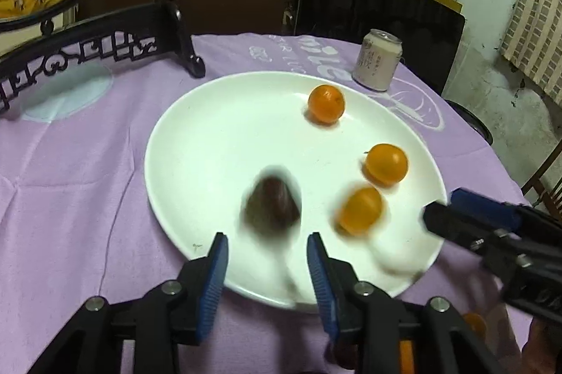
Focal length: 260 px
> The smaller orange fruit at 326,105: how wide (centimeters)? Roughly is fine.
4cm
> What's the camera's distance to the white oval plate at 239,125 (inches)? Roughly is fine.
10in
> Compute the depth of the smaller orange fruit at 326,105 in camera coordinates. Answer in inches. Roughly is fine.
10in
